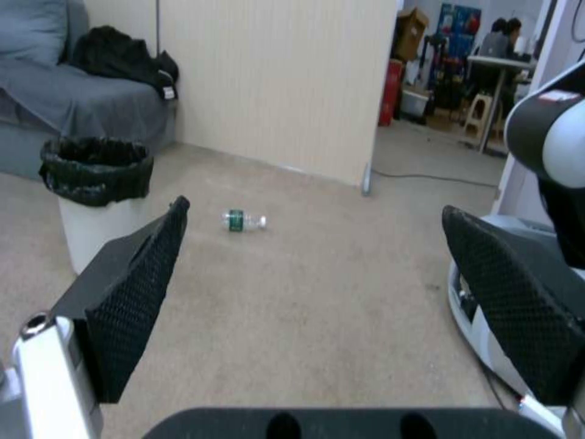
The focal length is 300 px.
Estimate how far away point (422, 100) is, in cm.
422.5
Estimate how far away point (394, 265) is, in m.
1.124
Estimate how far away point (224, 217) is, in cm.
113.2
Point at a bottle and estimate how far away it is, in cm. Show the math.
Pixel: (234, 220)
Opposite edges: (222, 220), (266, 220)
Size in the image = 266 - 222 = 44 px
Physical size ≈ 17.0 cm
Depth = focal length × physical size / size in the image = 300 × 17.0 / 44 = 115.9 cm
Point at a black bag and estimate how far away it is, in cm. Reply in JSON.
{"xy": [92, 171], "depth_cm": 70.3}
